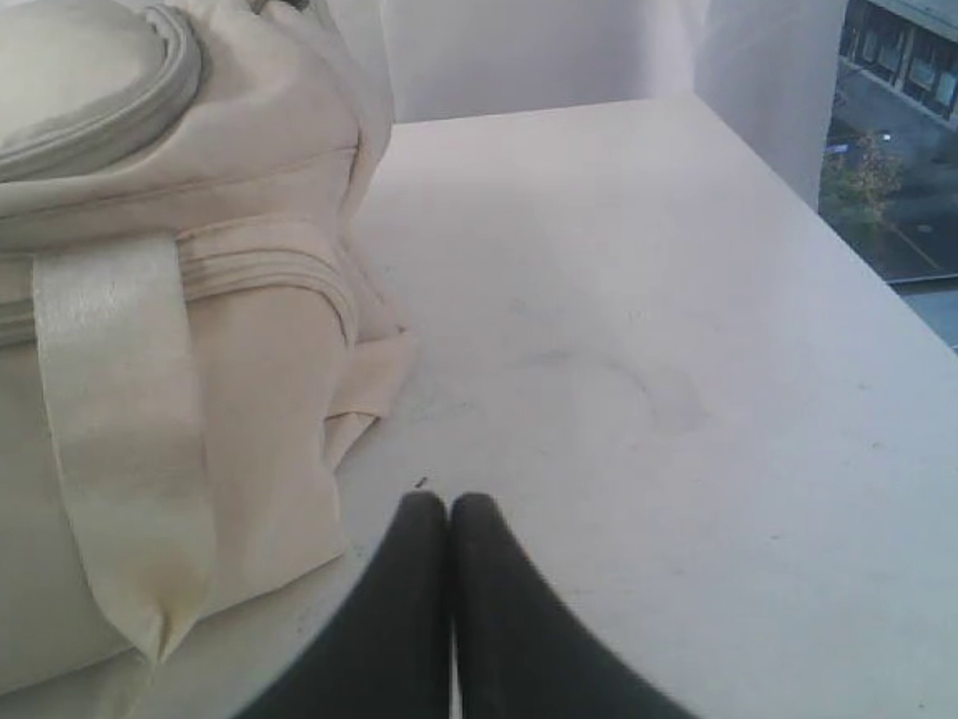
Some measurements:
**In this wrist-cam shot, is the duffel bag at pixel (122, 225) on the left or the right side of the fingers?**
left

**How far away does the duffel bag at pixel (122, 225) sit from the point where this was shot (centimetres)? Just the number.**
24.6

